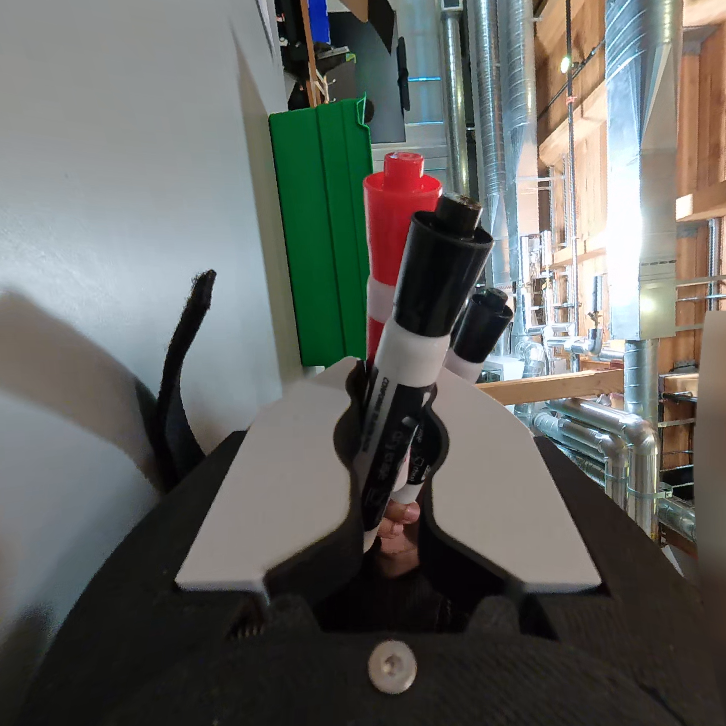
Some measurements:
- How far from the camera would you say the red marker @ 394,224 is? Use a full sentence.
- In this image, the depth of the red marker @ 394,224 is roughly 9.8 centimetres.
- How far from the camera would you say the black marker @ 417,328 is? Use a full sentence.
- In this image, the depth of the black marker @ 417,328 is roughly 9.2 centimetres.
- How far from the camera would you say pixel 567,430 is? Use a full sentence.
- In this image, the depth of pixel 567,430 is roughly 315.2 centimetres.
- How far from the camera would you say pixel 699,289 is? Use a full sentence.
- In this image, the depth of pixel 699,289 is roughly 285.9 centimetres.
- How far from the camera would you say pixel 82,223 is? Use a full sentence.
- In this image, the depth of pixel 82,223 is roughly 10.6 centimetres.
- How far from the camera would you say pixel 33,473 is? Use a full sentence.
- In this image, the depth of pixel 33,473 is roughly 7.9 centimetres.
